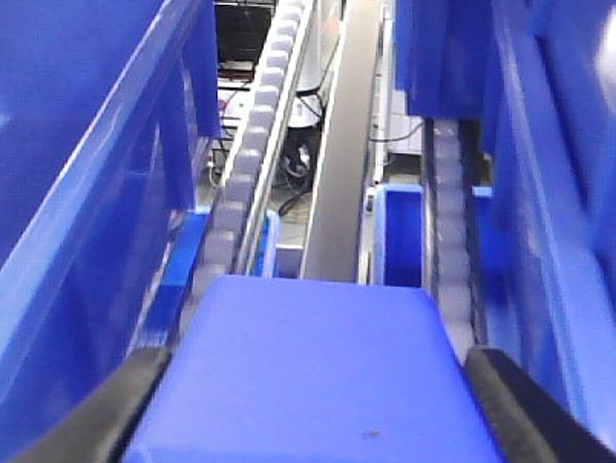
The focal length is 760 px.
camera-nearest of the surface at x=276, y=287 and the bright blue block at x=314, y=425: the bright blue block at x=314, y=425
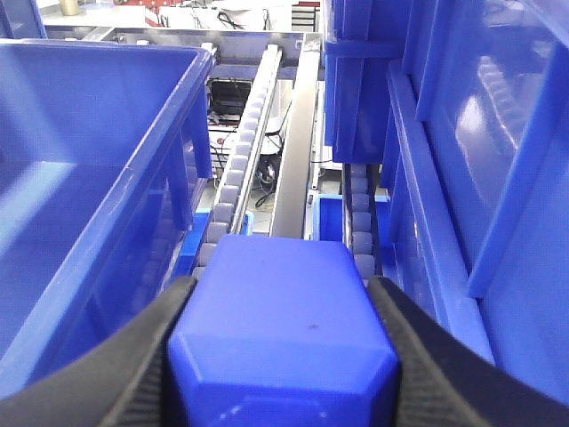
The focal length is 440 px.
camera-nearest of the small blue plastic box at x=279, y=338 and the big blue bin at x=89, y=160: the small blue plastic box
